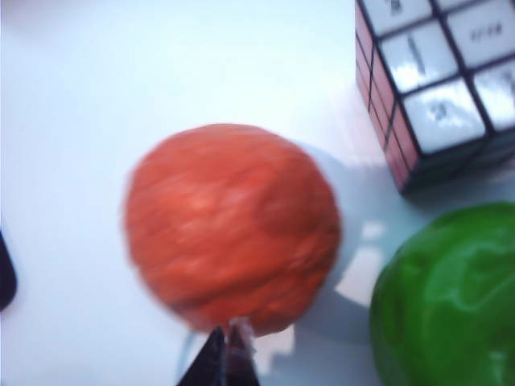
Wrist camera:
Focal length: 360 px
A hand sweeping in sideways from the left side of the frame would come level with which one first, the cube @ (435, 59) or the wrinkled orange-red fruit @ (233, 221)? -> the wrinkled orange-red fruit
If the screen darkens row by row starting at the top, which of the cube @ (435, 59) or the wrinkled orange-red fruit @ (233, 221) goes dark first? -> the cube
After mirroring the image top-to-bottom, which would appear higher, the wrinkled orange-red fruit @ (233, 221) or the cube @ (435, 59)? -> the wrinkled orange-red fruit
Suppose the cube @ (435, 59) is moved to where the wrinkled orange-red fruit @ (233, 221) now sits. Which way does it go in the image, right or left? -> left
